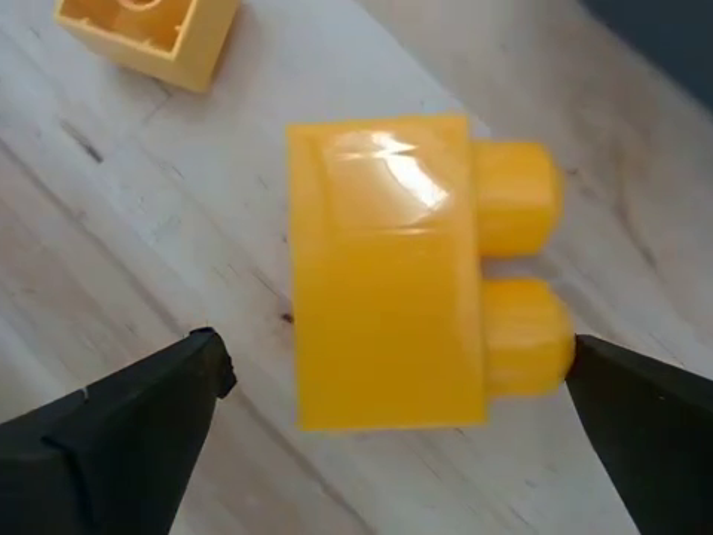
- Need depth of the spot at column 566, row 513 from the camera.
- Maybe 12.4 centimeters.
- Identify the one closer to the camera: the spot at column 666, row 149 or the yellow-orange brick @ column 412, row 268.
- The yellow-orange brick @ column 412, row 268 is the nearer one.
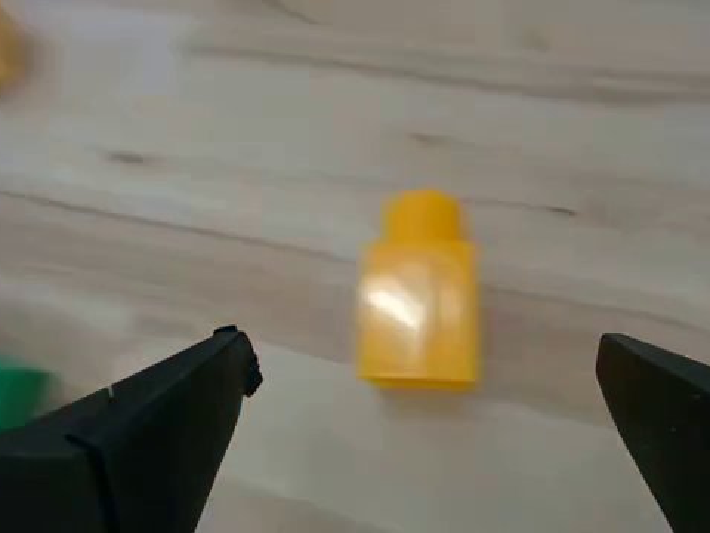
- Need depth of the table @ column 647, row 193 from the camera.
- Maybe 15.7 centimeters.
- Identify the one closer to the camera: the spot at column 681, row 54 or the yellow brick @ column 419, row 296.
- The yellow brick @ column 419, row 296 is the nearer one.
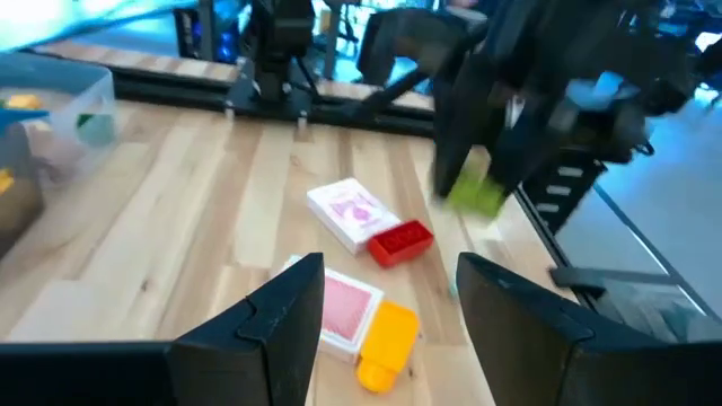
- Need depth of the card @ column 352, row 212 from the camera.
- Maybe 39.7 centimeters.
- Identify the one closer to the camera: the yellow brick @ column 389, row 332 or the red brick @ column 401, row 241.
- The yellow brick is the nearer one.
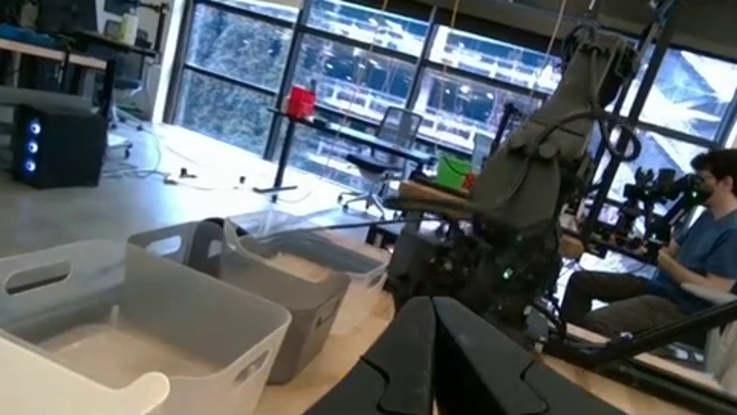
- Need depth of the spot at column 187, row 31 from the camera.
- Maybe 522.1 centimeters.
